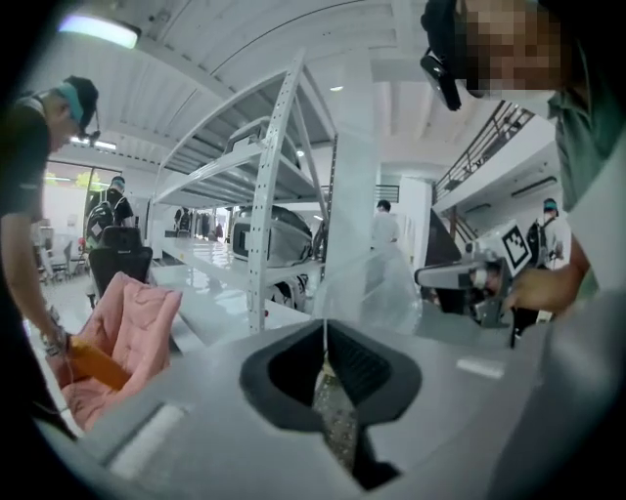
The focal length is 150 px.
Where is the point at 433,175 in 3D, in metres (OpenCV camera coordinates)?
(4.610, -2.976, 4.622)

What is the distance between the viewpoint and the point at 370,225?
2.400 feet

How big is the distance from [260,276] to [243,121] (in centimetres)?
102.4

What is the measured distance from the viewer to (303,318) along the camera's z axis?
880 millimetres

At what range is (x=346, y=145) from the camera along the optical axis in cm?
75.0

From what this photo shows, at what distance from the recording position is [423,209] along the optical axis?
7.646 ft

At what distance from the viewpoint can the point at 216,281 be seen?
1.191 meters

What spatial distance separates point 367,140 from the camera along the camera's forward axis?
704mm

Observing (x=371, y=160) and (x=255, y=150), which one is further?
(x=371, y=160)

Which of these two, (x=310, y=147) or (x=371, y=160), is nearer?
(x=310, y=147)

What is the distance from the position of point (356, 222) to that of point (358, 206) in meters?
0.084

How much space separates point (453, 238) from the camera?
11.455 ft

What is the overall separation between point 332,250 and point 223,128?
1148 mm

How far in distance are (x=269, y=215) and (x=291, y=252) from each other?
0.258 metres

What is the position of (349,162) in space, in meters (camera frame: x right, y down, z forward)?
(0.178, -0.490, 0.749)

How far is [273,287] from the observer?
127.9 centimetres

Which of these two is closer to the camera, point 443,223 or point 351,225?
point 351,225
